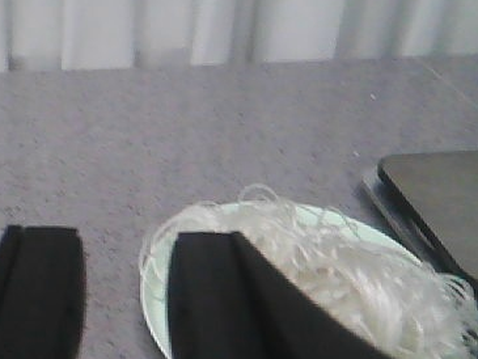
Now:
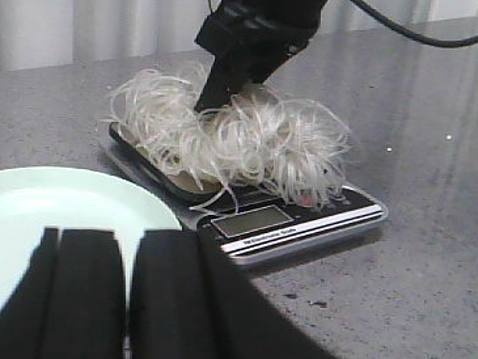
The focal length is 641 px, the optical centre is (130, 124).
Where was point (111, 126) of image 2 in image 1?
[381, 163]
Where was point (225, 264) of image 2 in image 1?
on the gripper
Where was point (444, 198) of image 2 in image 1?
out of view
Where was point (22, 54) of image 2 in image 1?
[279, 45]
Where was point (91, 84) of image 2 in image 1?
[351, 89]
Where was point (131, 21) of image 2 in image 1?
[408, 17]
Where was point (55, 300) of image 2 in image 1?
on the gripper
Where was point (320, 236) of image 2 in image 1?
out of view
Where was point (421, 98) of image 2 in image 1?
out of view
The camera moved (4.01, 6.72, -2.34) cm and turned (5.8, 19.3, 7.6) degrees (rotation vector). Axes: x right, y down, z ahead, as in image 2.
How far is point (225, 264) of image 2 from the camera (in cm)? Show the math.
Match in image 1: it moves with the camera, so can't triangulate
Depth ≈ 10.0 cm
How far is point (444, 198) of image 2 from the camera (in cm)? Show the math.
Match in image 1: out of view, so can't triangulate
Depth ≈ 52.4 cm
